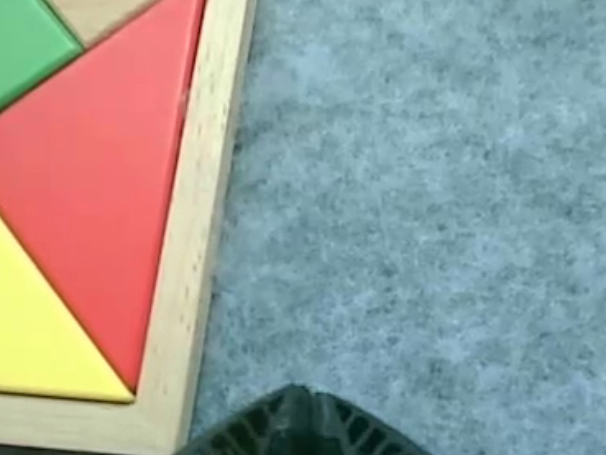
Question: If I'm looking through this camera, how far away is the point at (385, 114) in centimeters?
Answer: about 16.7 centimeters

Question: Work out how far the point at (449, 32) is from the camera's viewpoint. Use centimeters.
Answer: about 17.3 centimeters

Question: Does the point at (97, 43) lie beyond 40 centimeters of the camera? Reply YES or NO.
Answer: NO

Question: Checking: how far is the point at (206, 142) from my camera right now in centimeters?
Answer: about 16.1 centimeters

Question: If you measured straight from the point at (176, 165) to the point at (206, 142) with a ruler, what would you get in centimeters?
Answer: about 0.8 centimeters

